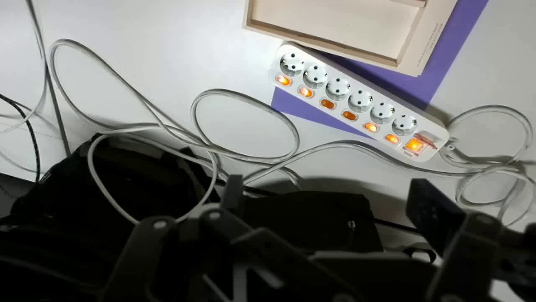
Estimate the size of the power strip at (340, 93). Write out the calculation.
Actual span ≈ 31.2 cm
Opposite edges: (275, 57), (440, 148)
Apparent span = √((440 − 275)² + (148 − 57)²) = 188 px
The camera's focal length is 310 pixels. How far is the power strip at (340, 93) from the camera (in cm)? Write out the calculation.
Distance = focal length × actual span / apparent span = 310 × 31.2 / 188 = 51.4 cm
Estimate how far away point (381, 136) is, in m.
0.529
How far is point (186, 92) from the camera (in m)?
0.596
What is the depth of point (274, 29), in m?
0.495
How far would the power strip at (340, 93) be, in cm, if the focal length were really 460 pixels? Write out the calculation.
Distance = focal length × actual span / apparent span = 460 × 31.2 / 188 = 76.3 cm
